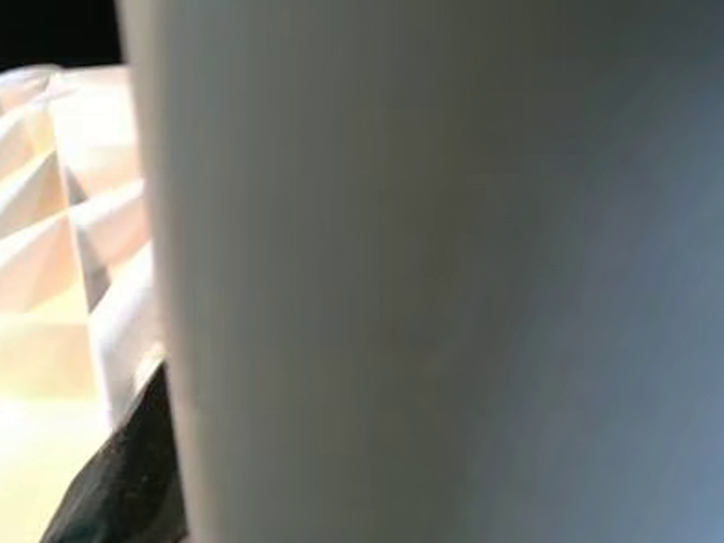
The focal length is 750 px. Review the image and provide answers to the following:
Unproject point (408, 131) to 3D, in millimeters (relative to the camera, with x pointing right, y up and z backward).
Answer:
(3, 10, -54)

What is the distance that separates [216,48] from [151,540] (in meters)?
0.04

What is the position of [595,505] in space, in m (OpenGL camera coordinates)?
(0.020, -0.020, -0.064)

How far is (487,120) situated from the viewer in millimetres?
52

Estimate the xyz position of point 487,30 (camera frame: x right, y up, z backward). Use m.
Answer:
(0.009, 0.017, -0.051)

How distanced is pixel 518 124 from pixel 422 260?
12 mm

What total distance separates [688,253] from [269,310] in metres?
0.03

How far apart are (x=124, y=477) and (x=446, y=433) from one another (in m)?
0.03

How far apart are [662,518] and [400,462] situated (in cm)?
2.3

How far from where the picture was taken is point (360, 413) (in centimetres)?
6.1

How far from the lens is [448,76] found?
0.05m

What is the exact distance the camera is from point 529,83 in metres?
0.05

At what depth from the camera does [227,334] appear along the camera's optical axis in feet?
0.21

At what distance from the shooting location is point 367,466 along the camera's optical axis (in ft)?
0.21

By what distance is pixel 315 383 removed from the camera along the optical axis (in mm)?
62

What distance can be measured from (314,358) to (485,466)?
0.055 feet

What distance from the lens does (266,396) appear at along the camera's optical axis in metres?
0.06

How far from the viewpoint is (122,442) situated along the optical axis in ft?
0.23
